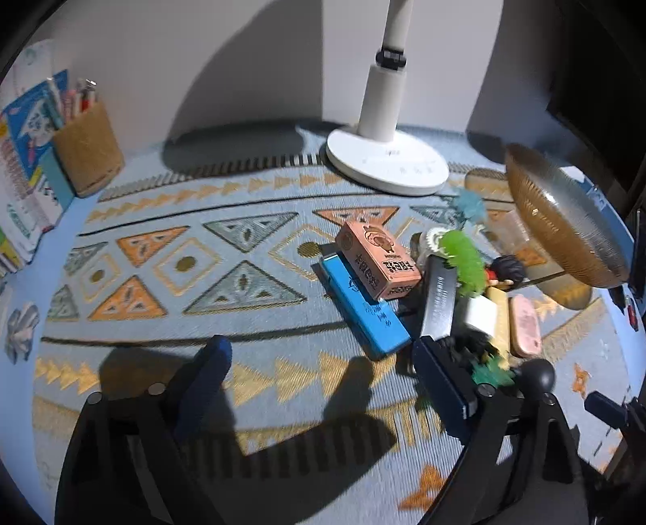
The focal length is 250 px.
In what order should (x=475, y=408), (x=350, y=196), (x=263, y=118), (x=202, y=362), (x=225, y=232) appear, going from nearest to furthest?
(x=475, y=408)
(x=202, y=362)
(x=225, y=232)
(x=350, y=196)
(x=263, y=118)

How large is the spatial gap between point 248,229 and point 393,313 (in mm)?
133

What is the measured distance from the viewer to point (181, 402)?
0.063m

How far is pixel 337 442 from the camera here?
0.112m

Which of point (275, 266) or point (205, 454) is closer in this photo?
point (205, 454)

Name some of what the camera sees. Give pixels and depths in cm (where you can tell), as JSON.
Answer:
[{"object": "pen cup", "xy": [89, 150]}, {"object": "blue bar", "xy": [363, 307], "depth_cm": 15.1}, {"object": "black bar", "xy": [438, 299], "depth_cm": 14.5}, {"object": "pink box", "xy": [378, 261], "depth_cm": 14.7}]

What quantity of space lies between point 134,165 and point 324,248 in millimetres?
316

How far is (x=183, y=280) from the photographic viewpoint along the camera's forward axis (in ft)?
0.544

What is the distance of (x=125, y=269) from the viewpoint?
0.545 feet

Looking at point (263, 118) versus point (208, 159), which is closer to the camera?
point (208, 159)

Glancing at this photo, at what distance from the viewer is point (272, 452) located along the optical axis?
0.348 feet

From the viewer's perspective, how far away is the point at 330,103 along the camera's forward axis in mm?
302

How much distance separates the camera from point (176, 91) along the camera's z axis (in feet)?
0.763

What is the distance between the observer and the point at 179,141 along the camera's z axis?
289 millimetres

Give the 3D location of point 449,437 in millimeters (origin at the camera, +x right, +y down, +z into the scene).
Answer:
(80, 104, 112)

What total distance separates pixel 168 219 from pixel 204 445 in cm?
19.5

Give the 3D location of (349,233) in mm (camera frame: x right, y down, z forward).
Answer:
(20, -24, 164)

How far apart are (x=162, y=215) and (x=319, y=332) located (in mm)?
189
